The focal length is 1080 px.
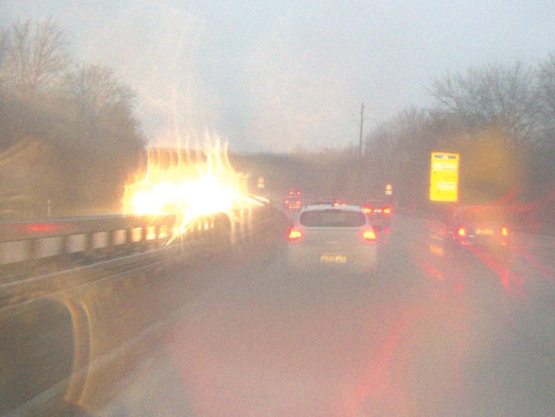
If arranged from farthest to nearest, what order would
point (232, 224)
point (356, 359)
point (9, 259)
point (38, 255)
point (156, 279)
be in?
point (232, 224)
point (156, 279)
point (356, 359)
point (38, 255)
point (9, 259)

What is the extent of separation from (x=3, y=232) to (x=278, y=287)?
28.8 feet

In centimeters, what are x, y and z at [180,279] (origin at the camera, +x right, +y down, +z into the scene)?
(-177, 123, 1998)

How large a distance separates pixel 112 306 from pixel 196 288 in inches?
134

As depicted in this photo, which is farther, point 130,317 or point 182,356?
point 130,317

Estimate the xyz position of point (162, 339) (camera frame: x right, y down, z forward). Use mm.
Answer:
(-1245, 1366, 11938)

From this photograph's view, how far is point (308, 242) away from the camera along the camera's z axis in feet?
61.2

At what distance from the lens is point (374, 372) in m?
18.4

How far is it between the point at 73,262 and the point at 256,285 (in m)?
5.39

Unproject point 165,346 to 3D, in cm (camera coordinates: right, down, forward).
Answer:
(-118, 139, 1158)

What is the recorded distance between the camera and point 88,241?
14.7 m

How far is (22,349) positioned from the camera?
10.4m

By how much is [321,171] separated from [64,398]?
10941 millimetres

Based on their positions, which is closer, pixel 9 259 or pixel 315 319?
pixel 9 259

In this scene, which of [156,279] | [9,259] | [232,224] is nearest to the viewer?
[9,259]

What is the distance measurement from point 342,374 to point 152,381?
9.39m

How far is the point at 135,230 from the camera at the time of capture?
17394mm

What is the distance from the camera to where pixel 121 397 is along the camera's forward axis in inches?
346

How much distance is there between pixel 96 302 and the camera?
48.4 feet

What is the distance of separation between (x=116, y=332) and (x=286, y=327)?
6.66m

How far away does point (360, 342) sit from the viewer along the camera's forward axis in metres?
18.5

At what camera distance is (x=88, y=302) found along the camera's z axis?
48.4 ft
